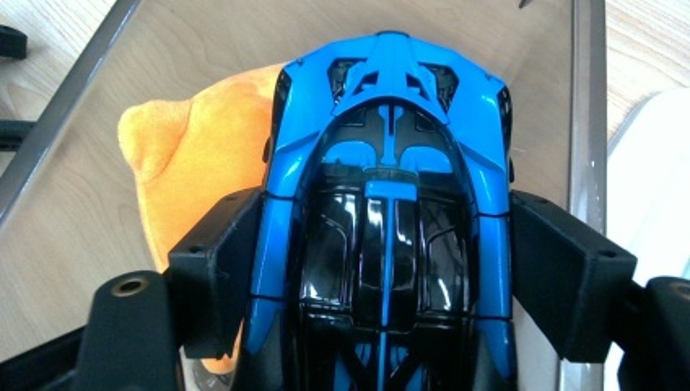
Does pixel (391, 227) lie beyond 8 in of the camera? no
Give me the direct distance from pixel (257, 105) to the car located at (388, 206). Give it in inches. 2.9 in
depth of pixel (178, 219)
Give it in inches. 5.2 in
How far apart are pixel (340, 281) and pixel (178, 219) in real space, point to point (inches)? 3.2 in
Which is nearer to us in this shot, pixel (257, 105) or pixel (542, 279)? pixel (542, 279)
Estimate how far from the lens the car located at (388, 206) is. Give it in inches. 3.2 in
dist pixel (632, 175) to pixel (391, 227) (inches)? 9.2 in
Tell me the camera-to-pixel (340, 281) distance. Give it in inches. 3.1 in
